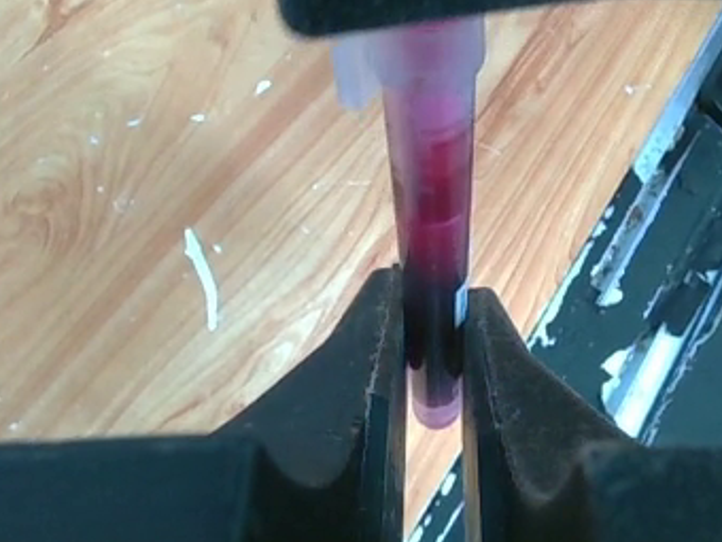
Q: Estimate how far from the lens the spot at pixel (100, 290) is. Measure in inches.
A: 10.6 inches
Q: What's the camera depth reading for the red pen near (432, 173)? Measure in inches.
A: 4.1 inches
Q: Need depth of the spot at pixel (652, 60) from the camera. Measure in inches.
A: 14.2 inches
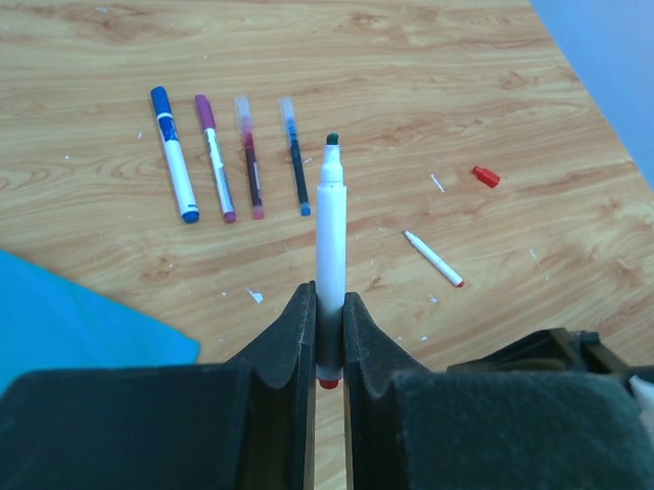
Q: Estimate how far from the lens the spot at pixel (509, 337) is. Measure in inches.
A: 16.5 inches
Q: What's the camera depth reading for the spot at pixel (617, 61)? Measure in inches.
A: 25.4 inches
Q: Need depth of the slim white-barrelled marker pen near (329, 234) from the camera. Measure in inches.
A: 4.7 inches
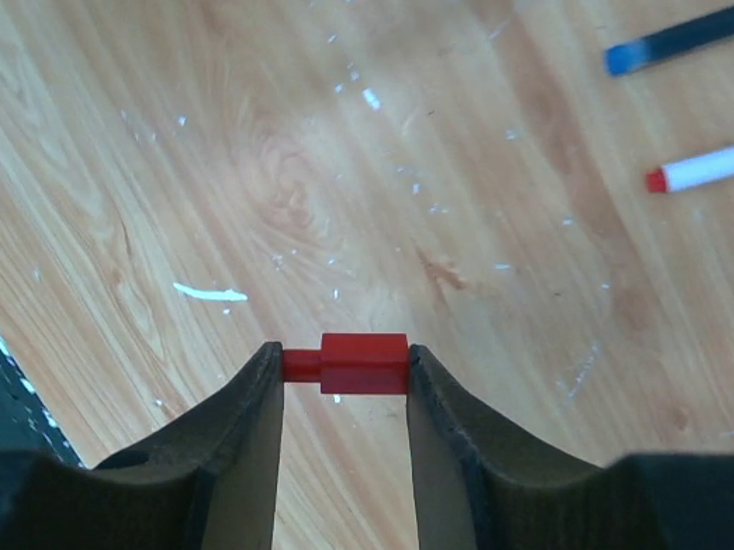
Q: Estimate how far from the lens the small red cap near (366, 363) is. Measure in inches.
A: 5.6 inches
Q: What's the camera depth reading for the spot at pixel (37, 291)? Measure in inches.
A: 9.9 inches
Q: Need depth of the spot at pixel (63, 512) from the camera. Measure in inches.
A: 1.6 inches
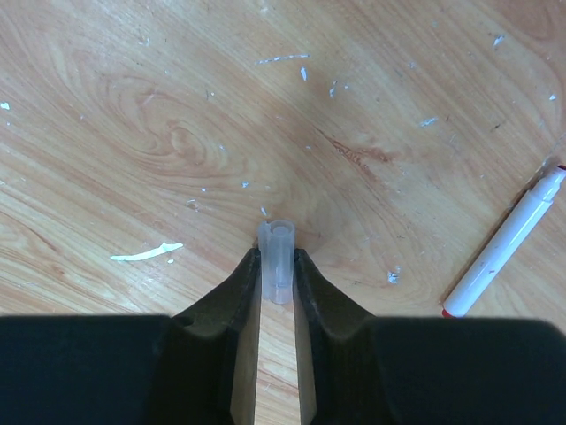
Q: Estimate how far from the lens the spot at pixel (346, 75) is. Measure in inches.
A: 4.3 inches
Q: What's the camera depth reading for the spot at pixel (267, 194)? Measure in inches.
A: 5.3 inches
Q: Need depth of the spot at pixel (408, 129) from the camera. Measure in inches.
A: 4.7 inches
